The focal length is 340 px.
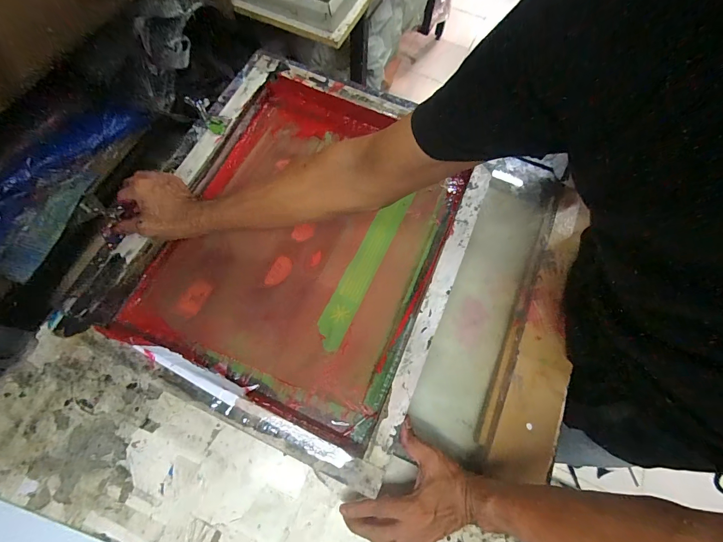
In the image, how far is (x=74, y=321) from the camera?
0.43 meters

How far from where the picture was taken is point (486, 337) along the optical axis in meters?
0.53

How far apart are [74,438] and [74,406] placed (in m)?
0.04

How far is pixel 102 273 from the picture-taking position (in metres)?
0.46

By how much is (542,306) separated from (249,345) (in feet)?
1.42

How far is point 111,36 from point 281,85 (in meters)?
0.30

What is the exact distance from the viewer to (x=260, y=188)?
42.5 centimetres

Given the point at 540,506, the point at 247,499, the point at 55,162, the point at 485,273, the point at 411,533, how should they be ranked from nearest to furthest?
the point at 540,506
the point at 411,533
the point at 247,499
the point at 485,273
the point at 55,162

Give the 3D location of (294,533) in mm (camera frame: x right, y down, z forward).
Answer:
(-80, 314, 404)

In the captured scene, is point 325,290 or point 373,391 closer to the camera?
point 373,391

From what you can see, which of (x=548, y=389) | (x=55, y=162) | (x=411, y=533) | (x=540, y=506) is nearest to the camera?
(x=540, y=506)

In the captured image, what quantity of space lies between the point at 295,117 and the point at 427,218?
1.003ft

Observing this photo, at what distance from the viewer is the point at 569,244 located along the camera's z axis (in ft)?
1.77

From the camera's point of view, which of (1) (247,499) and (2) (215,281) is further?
(2) (215,281)

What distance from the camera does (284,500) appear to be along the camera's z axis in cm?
41.7

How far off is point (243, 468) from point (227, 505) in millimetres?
42

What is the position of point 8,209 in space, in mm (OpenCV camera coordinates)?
(-670, -117, 640)

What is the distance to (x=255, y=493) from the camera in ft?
1.37

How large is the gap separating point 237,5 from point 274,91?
0.38 m

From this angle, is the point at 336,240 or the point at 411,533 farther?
the point at 336,240

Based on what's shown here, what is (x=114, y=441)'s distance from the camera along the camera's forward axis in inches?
16.76

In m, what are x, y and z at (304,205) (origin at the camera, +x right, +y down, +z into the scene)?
(-0.069, -0.078, 0.406)

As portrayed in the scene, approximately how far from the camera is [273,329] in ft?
1.58
